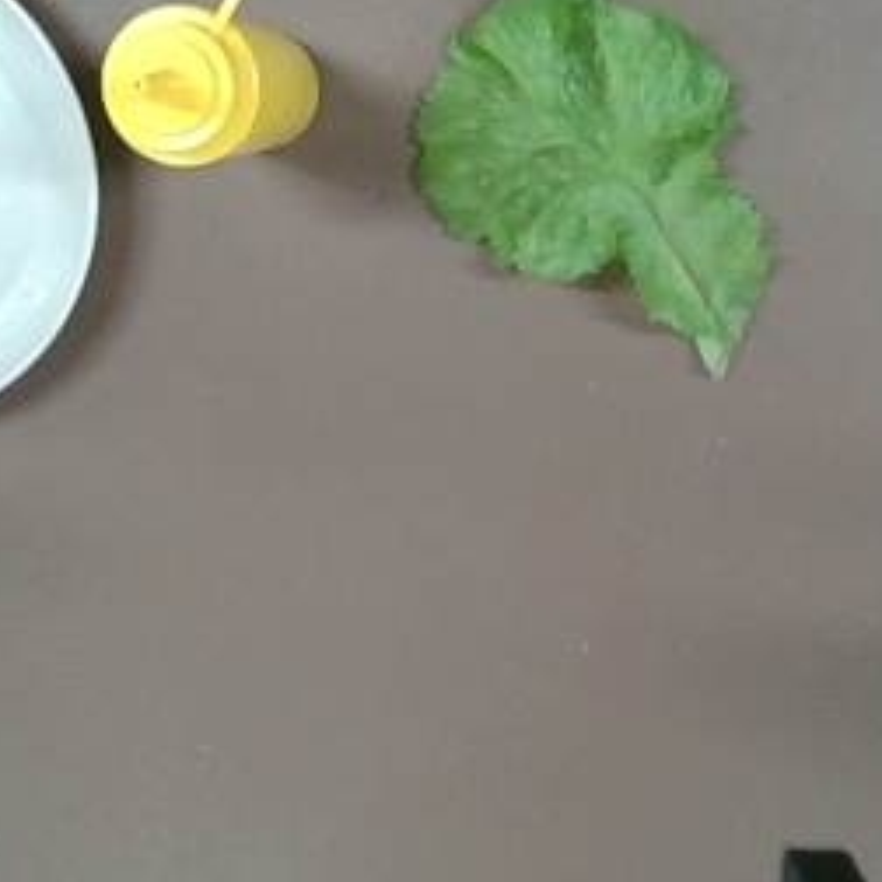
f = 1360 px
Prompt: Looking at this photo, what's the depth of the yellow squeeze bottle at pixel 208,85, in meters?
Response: 0.392

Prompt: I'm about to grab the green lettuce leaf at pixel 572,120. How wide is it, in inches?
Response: 5.6

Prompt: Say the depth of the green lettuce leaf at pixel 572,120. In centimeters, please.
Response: 52.3

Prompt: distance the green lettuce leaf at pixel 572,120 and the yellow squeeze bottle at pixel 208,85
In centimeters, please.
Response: 17.4

